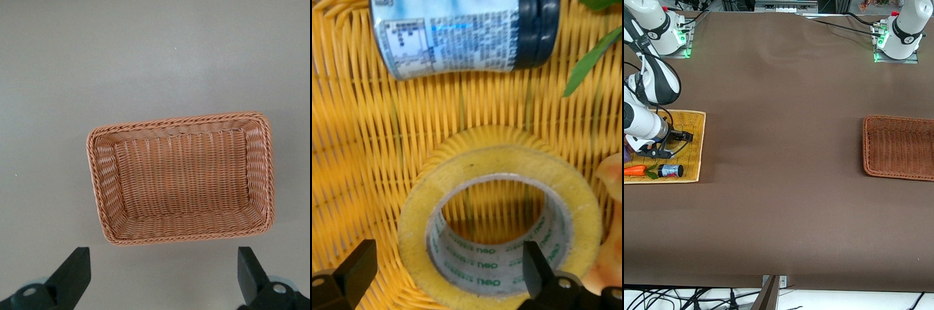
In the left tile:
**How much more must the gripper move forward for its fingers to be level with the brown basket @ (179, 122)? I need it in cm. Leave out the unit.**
30.3

